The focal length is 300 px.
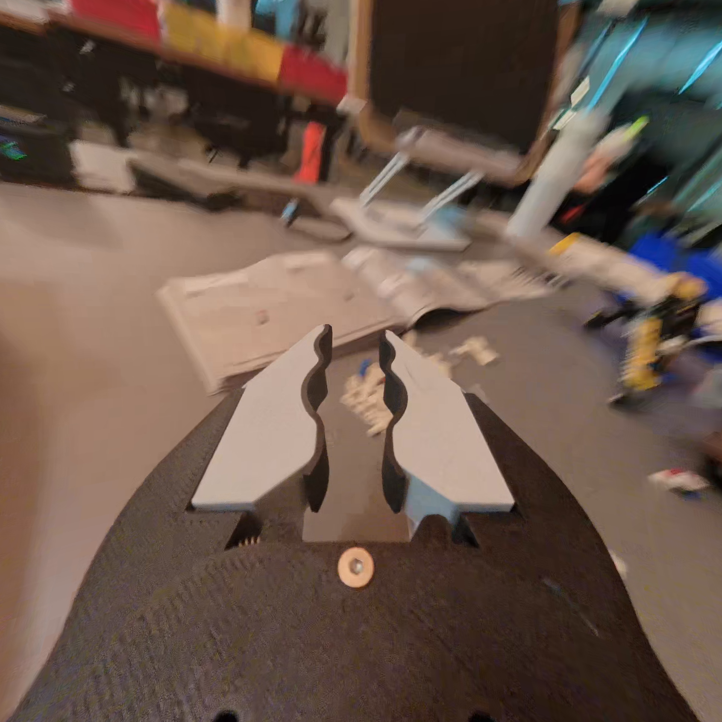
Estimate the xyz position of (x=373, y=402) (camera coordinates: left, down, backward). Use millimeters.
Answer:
(-9, 31, -227)

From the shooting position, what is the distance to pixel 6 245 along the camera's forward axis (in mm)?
249

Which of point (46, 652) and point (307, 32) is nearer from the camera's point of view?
point (46, 652)

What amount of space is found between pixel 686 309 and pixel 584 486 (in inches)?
10.18

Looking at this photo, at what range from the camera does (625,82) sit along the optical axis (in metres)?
4.852

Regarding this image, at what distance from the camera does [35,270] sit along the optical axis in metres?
0.238

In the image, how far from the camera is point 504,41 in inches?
15.06

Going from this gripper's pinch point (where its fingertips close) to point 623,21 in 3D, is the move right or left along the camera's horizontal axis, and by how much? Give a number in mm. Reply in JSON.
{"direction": "right", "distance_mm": 4154}

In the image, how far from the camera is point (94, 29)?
100.8cm

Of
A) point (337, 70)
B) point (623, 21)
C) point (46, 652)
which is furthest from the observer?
point (623, 21)

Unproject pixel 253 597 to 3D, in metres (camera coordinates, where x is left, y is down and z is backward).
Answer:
(0.017, 0.036, -0.047)

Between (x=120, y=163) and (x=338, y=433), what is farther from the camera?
(x=120, y=163)

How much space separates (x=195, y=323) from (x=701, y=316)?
49.6 centimetres

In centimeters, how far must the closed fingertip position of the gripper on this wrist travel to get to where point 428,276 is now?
29.2

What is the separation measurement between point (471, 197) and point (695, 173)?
4.804 meters

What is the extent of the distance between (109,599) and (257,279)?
0.879 feet

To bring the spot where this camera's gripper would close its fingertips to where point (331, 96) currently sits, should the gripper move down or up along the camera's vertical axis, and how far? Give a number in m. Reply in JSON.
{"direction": "up", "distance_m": 1.187}

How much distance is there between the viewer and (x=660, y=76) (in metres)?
4.543

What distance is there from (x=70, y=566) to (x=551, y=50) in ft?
2.303

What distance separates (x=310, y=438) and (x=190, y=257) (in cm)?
30.6

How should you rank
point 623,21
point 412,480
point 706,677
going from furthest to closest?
1. point 623,21
2. point 706,677
3. point 412,480

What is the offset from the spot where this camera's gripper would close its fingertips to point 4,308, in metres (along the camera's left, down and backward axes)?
(0.243, -0.022, -0.054)

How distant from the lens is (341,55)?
377.9 centimetres

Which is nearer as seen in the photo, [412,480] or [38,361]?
[412,480]

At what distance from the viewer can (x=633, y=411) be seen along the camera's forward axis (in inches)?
12.52

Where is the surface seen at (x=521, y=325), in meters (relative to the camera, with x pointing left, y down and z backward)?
(-0.208, -0.047, -0.394)

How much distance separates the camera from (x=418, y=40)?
1.096 ft
